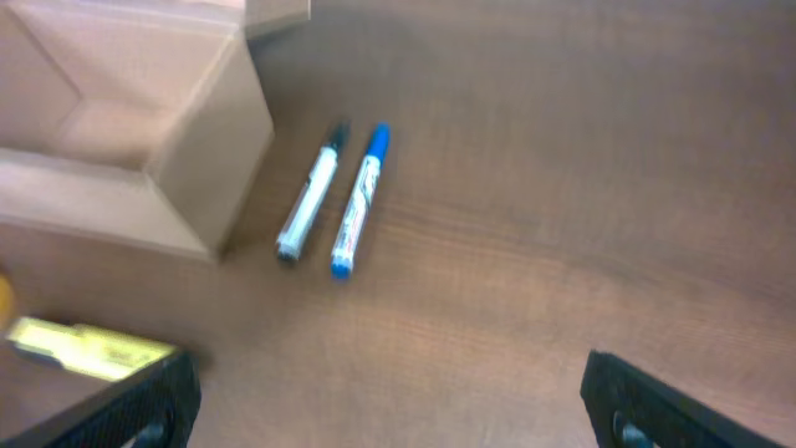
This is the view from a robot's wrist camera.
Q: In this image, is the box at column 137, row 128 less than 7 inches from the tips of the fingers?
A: nope
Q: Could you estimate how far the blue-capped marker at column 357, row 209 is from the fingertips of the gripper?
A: approximately 8.6 inches
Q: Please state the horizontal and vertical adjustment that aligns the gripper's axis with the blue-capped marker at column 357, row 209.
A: left by 1.2 inches, then down by 1.9 inches
